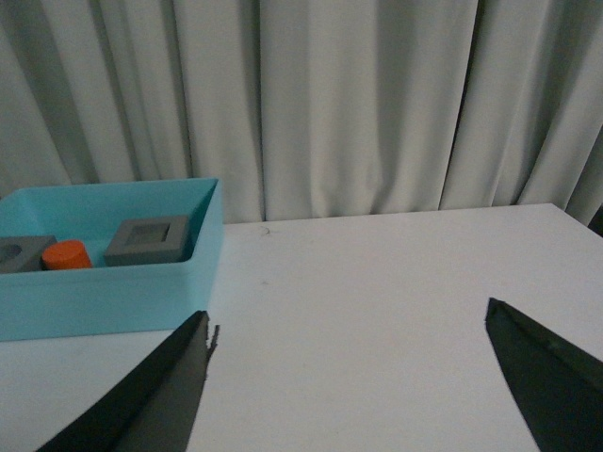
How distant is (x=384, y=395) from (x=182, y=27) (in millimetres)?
510

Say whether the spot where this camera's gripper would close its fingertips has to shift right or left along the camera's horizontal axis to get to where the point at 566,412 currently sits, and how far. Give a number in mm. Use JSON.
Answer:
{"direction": "right", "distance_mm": 45}

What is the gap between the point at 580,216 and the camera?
0.709 meters

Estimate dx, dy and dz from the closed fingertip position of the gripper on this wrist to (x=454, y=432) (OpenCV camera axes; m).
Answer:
(0.132, 0.163, 0.241)

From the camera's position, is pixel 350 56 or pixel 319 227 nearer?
pixel 350 56

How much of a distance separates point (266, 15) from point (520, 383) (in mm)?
521

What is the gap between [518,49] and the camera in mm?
532

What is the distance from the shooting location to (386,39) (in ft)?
1.754

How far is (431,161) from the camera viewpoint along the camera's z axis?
632 millimetres

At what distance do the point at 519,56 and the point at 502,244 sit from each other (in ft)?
0.922

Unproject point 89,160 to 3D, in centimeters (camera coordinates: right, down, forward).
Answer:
(-34.6, -11.4, 60.7)

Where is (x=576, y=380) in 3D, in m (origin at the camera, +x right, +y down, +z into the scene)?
(0.052, 0.029, 0.071)

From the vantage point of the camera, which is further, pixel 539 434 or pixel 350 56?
pixel 350 56

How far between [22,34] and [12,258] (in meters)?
0.307

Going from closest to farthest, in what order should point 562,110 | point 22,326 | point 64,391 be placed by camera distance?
point 64,391
point 22,326
point 562,110

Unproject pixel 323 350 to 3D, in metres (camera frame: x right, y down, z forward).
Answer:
(0.024, 0.137, 0.426)

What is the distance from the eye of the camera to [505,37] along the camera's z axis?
522 millimetres

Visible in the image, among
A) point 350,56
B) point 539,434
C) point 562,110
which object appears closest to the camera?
point 539,434

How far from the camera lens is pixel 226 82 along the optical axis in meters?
0.543

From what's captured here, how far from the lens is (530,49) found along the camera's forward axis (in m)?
0.534

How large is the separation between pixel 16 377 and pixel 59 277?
4.79 inches

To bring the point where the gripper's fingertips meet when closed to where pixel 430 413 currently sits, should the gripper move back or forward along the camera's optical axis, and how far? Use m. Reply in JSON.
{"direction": "forward", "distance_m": 0.258}

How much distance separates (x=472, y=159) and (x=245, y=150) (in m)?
0.382

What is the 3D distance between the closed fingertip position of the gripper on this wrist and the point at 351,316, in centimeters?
38.4

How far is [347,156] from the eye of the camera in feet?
2.069

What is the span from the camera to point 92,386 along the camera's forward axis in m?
0.389

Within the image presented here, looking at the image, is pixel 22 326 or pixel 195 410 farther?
pixel 22 326
